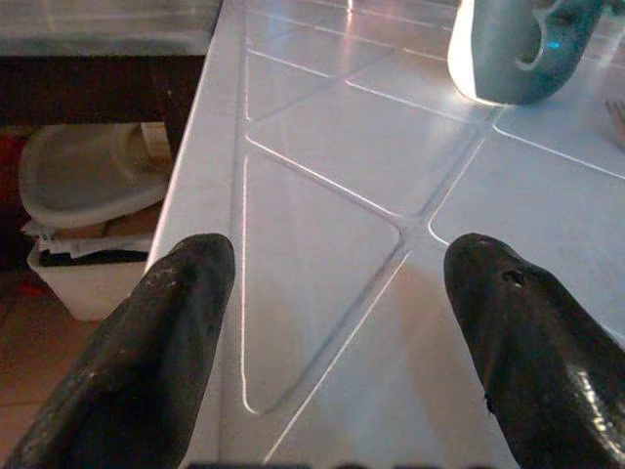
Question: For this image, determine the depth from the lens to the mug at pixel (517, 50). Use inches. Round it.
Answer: 8

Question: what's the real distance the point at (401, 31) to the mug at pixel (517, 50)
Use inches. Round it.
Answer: 6

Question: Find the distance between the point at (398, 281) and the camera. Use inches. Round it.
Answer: 5

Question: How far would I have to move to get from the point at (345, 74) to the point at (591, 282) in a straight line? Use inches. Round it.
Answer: 8

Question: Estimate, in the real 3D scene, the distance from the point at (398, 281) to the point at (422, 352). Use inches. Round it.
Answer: 1

